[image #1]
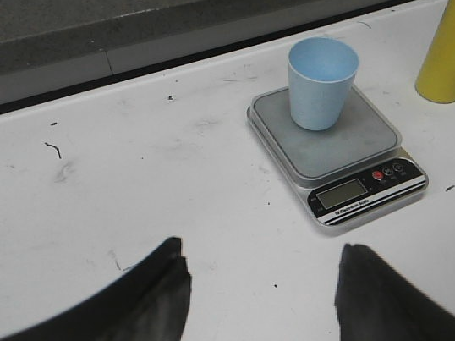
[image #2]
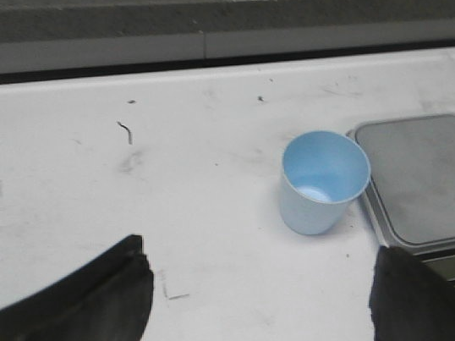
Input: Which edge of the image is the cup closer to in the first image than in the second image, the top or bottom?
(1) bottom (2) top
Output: 2
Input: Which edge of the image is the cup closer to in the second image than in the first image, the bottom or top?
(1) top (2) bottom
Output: 2
